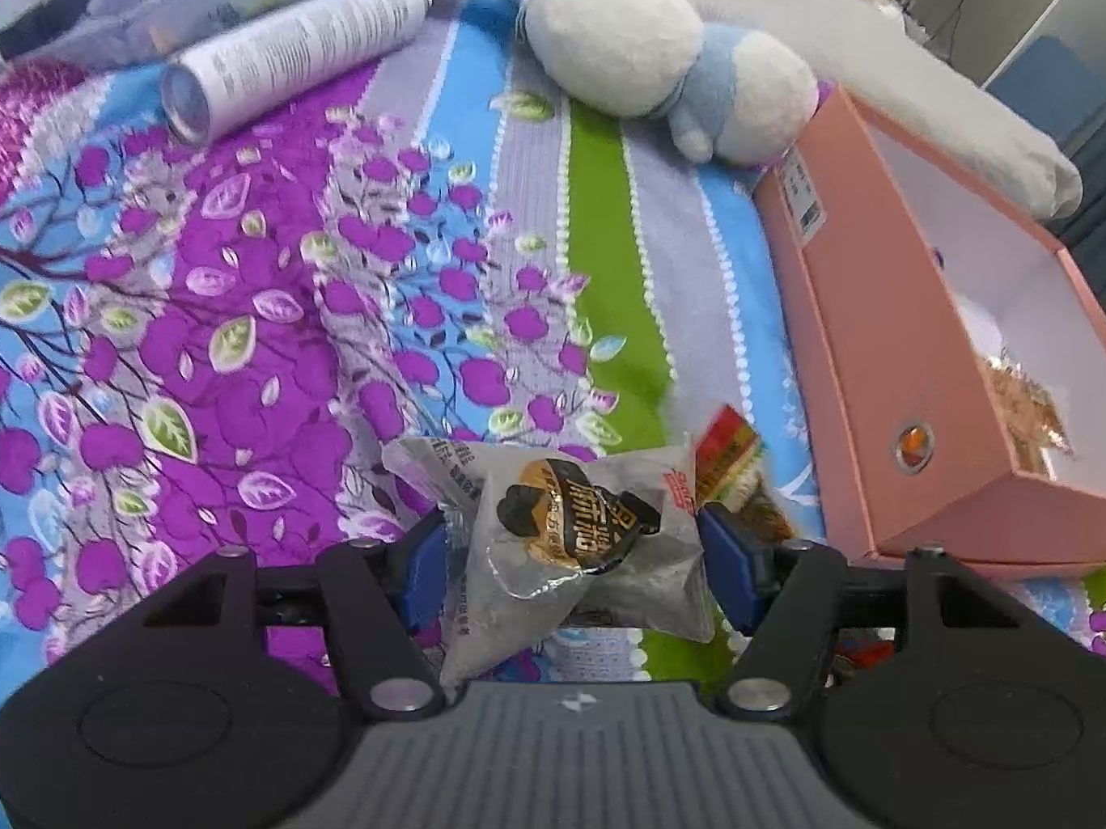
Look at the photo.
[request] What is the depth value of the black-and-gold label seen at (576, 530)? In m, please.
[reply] 0.135 m.
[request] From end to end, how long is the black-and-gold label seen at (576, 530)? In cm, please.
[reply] 3.2 cm.
